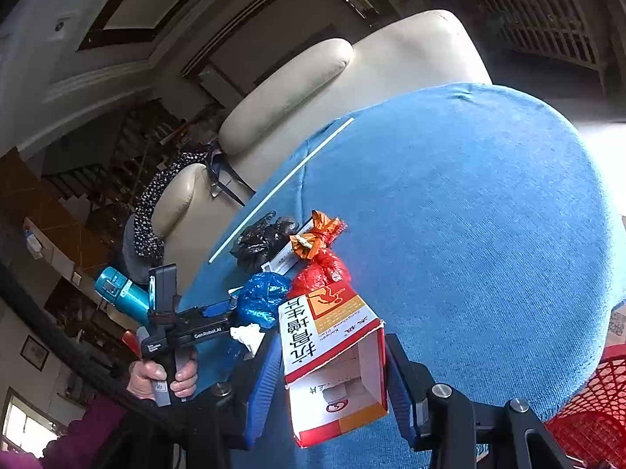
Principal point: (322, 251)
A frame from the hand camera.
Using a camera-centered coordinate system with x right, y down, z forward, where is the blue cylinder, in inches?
(-16.0, 1.7, 15.6)
